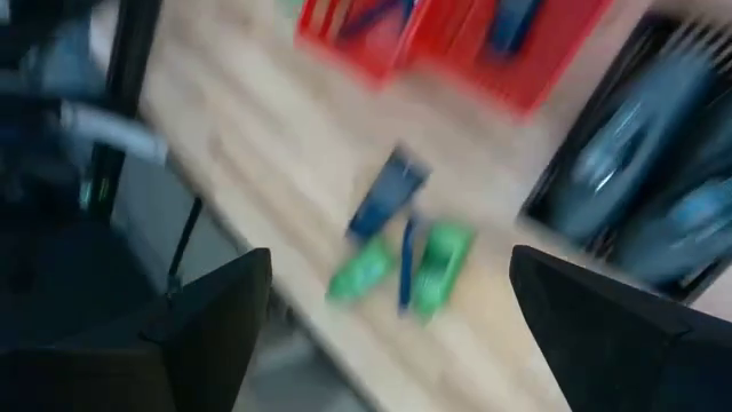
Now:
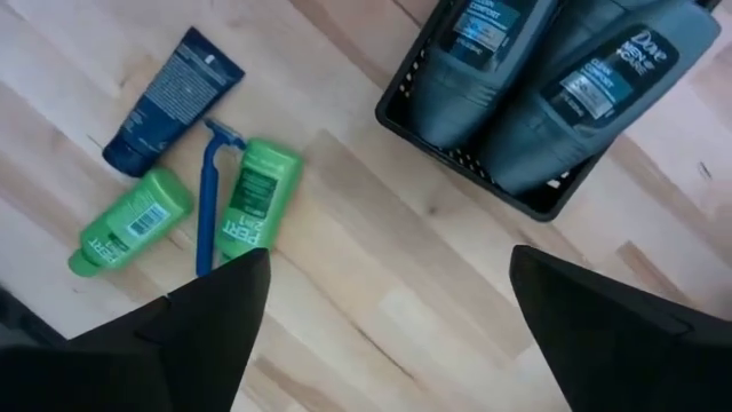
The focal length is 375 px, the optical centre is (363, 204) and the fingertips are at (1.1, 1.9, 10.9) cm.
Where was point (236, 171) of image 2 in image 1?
[425, 243]
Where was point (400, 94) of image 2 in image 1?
[540, 197]
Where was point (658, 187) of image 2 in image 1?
out of view
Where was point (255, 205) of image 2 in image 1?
[438, 266]
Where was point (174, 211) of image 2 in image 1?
[385, 268]
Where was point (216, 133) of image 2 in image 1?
[413, 217]
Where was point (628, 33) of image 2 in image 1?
out of view
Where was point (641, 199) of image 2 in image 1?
out of view
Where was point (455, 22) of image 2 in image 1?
[581, 149]
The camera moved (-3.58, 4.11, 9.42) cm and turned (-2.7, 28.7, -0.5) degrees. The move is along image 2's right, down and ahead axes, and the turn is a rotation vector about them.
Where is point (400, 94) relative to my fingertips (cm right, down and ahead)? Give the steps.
Match in image 1: (540, 197)
Lens distortion: small
Without the rotation = (540, 197) rotated by (2.7, -28.7, 0.5) degrees = (341, 181)
Disparity in y = 181 - 94 = 87 px
Pixels from centre = 181 - 204 = -23 px
Depth = (focal length * move down - pixels from centre * move ahead) / disparity = (375 * 4.11 - (-23) * 9.42) / 87 = (1541.25 - (-216.66)) / 87 = 1757.91 / 87 = 20.2 cm
Right of the camera = (x - centre x) * depth / focal length = (400 - 363) * 20.2 / 375 = 2.0 cm
Down from the camera = (y - centre y) * depth / focal length = (94 - 204) * 20.2 / 375 = -5.9 cm
Offset = (right, down, depth) - fingertips = (2.0, -5.9, 20.2) - (1.1, 1.9, 10.9) = (0.9, -7.8, 9.3) cm
Between the fingers? no
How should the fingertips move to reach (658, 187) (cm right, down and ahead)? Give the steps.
Match in image 1: out of view, so can't triangulate
Depth by eye: about 24.3 cm
Right of the camera: about 19.4 cm
Down from the camera: about -1.1 cm
Offset = (right, down, depth) - fingertips = (19.4, -1.1, 24.3) - (1.1, 1.9, 10.9) = (18.3, -3.0, 13.4) cm
Between the fingers? no
